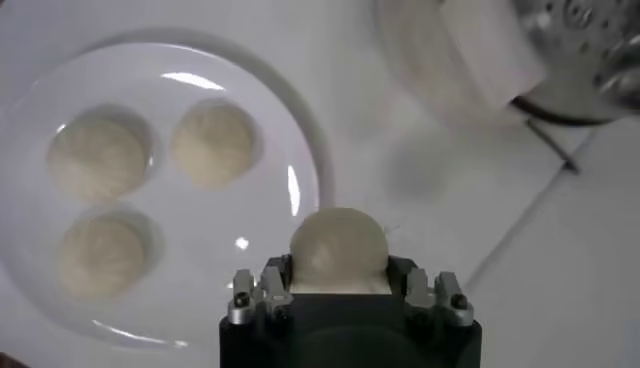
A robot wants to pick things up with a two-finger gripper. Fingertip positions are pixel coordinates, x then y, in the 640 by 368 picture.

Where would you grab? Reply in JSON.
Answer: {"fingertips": [[85, 114], [113, 204]]}

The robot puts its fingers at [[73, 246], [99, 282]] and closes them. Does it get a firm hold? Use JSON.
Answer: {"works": false, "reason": "too_narrow"}

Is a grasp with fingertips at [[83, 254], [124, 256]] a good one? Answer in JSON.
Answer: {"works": false, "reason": "too_narrow"}

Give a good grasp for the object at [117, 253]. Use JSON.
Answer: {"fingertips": [[69, 222], [137, 286]]}

